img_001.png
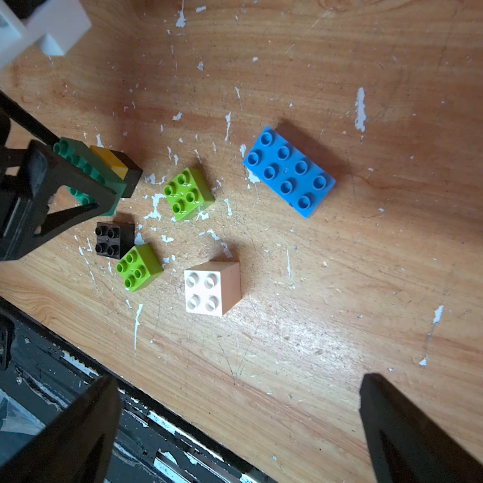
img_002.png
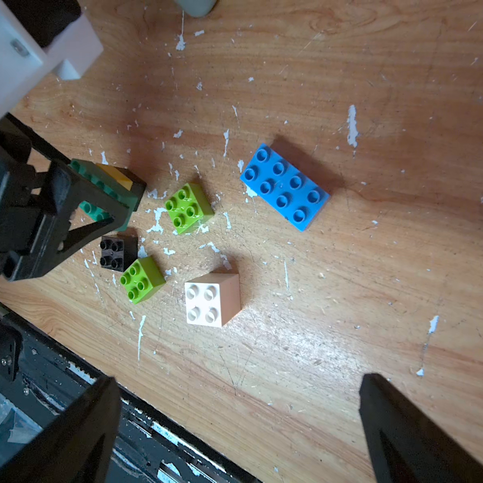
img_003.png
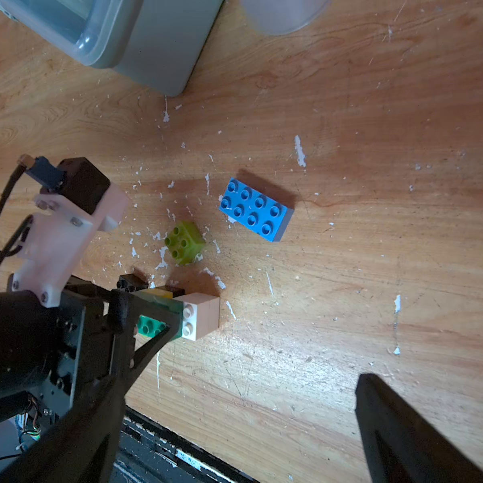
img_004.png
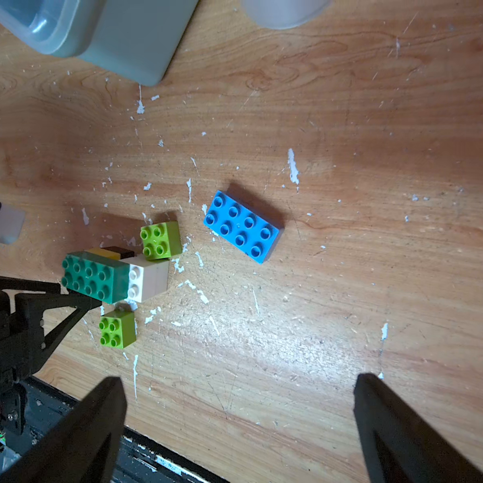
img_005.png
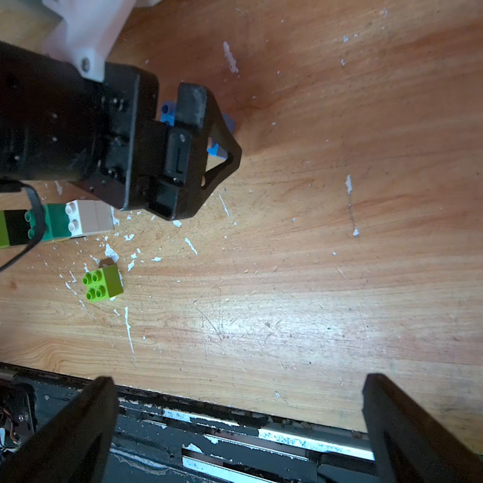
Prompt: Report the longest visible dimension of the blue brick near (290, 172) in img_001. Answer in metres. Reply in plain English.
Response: 0.064 m.

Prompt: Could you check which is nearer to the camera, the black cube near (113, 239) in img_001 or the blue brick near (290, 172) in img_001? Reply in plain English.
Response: Should be the blue brick.

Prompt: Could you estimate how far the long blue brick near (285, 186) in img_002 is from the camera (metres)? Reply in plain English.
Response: Depth: 0.200 m.

